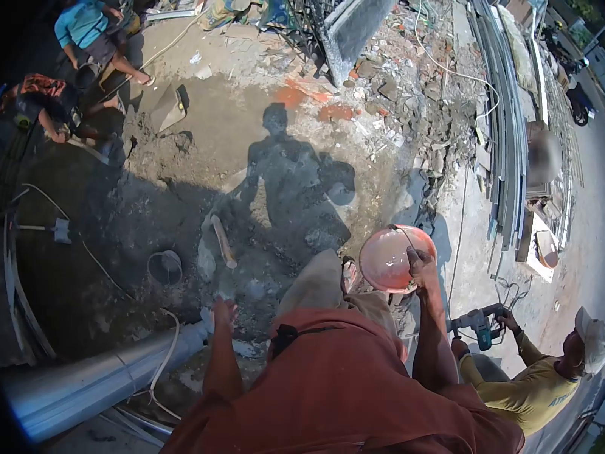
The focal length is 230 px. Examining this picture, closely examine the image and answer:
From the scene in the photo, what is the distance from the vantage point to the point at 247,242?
1.211 meters

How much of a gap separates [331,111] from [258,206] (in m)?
0.818

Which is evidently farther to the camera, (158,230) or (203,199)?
(203,199)

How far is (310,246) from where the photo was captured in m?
1.249

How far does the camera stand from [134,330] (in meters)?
1.319

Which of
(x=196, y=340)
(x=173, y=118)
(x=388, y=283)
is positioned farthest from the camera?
(x=173, y=118)

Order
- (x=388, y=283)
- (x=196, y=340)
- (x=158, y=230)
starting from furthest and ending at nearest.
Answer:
1. (x=158, y=230)
2. (x=196, y=340)
3. (x=388, y=283)

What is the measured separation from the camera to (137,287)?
138.3cm

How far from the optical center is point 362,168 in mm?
1416

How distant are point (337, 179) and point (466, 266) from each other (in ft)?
3.619

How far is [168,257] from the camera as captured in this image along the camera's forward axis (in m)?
1.228

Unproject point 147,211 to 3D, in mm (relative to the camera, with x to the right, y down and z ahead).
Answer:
(-977, -106, 1221)

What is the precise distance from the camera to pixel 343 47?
3.725ft

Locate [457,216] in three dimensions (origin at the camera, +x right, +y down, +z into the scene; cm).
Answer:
(107.8, -8.2, 136.6)

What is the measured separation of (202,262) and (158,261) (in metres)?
0.311

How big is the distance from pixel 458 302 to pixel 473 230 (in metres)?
0.545

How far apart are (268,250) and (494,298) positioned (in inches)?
70.55

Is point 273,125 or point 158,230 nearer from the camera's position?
point 158,230

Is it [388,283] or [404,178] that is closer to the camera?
[388,283]

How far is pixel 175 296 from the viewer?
4.397 ft

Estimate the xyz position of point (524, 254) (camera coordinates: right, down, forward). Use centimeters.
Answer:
(182.1, 21.6, 124.8)

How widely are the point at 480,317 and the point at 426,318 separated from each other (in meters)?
0.796

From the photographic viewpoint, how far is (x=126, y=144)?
1368 millimetres
